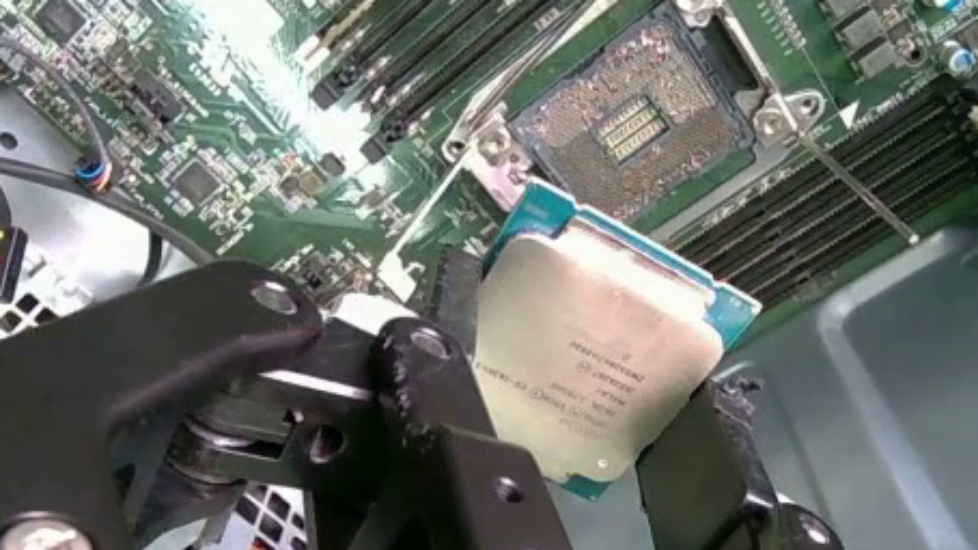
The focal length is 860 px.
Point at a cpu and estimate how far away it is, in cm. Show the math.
Position in the image: (589, 354)
Opposite edges: (478, 288), (682, 406)
Span in the image = √((682 - 478)² + (406 - 288)²) = 236 px
Real span ≈ 4.2 cm
Distance = focal length × real span / span in the image = 860 × 4.2 / 236 = 15.3 cm
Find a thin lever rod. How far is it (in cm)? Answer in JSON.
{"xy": [847, 169], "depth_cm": 27.0}
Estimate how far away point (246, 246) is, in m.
0.291
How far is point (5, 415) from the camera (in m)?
0.069
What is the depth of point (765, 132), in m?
0.258
